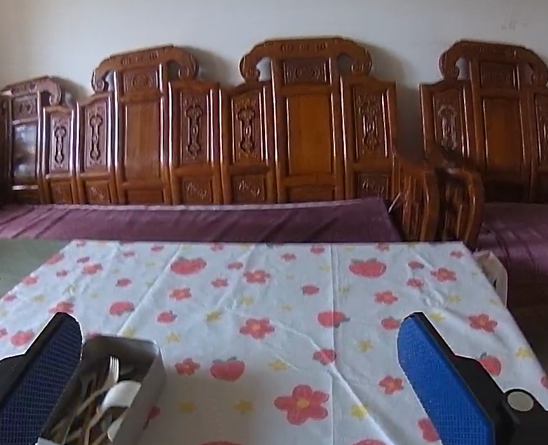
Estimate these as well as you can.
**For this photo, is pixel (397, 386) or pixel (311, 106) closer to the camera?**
pixel (397, 386)

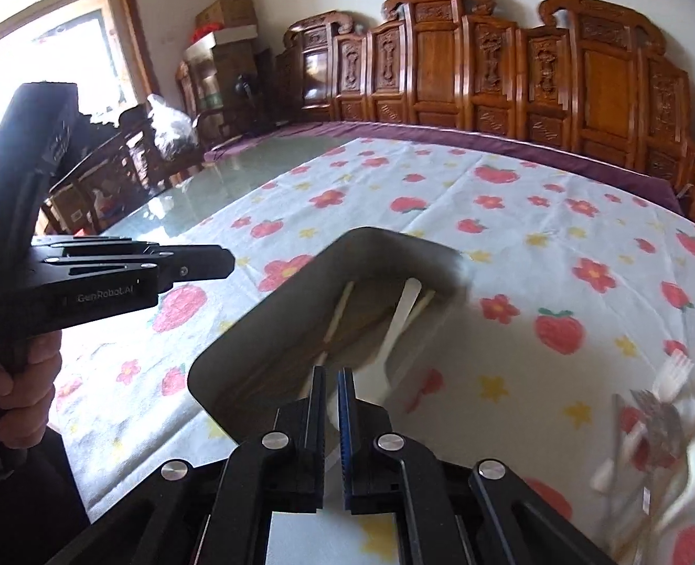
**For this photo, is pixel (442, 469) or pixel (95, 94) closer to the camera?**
pixel (442, 469)

